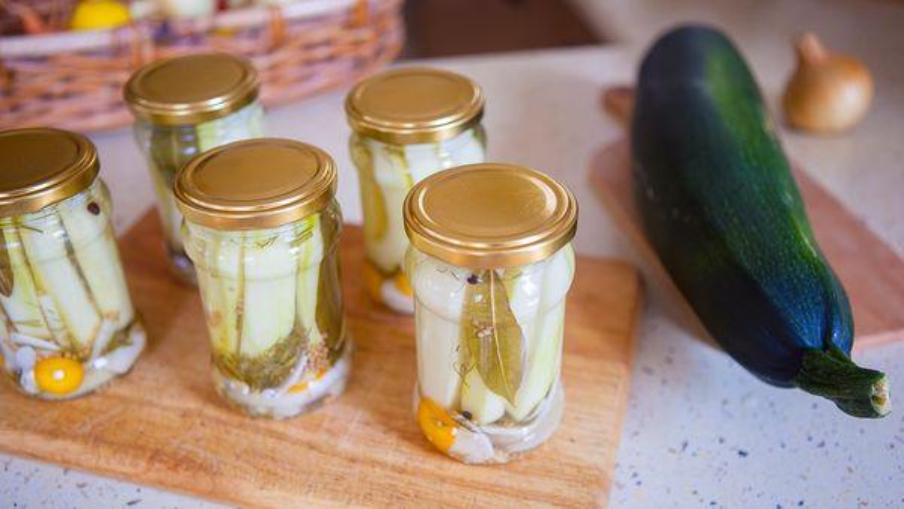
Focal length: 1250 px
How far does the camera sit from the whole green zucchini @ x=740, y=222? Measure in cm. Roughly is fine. Roughly 61 centimeters.
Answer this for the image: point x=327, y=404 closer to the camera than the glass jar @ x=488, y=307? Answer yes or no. No.
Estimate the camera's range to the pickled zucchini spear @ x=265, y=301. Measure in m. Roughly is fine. Roughly 0.55 meters.
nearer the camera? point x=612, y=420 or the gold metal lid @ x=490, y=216 The gold metal lid @ x=490, y=216.
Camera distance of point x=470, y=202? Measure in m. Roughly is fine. Roughly 0.51 meters.
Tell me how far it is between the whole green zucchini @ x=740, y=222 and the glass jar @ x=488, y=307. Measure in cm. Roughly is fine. Roughly 16 centimeters.
